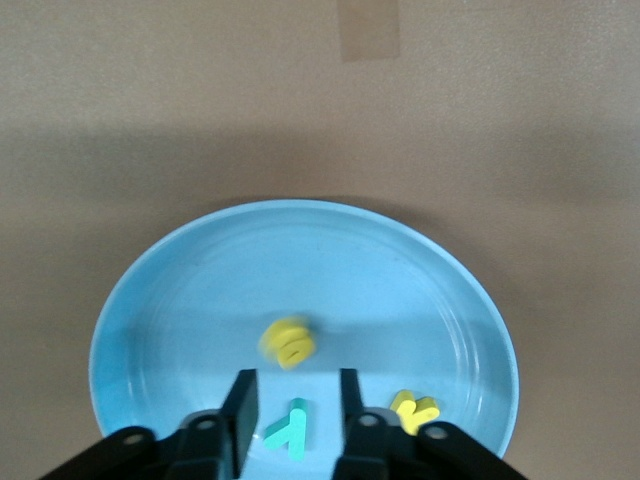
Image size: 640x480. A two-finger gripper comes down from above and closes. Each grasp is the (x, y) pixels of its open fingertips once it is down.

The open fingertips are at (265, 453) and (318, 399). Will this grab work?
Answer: Yes

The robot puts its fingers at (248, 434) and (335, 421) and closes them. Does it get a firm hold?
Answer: No

